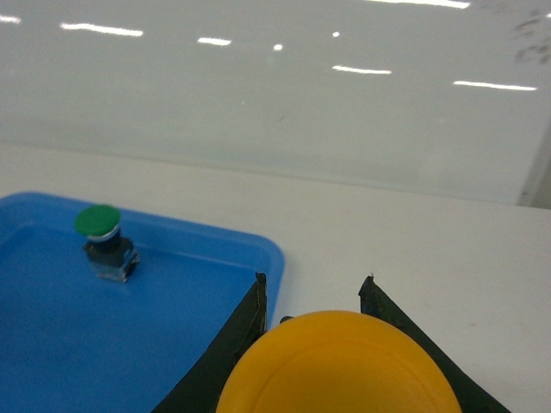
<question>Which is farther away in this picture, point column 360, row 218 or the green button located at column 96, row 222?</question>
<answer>Point column 360, row 218.</answer>
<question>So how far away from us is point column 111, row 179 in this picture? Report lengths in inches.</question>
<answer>~19 inches.</answer>
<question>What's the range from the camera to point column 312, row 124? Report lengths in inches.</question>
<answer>~19 inches.</answer>
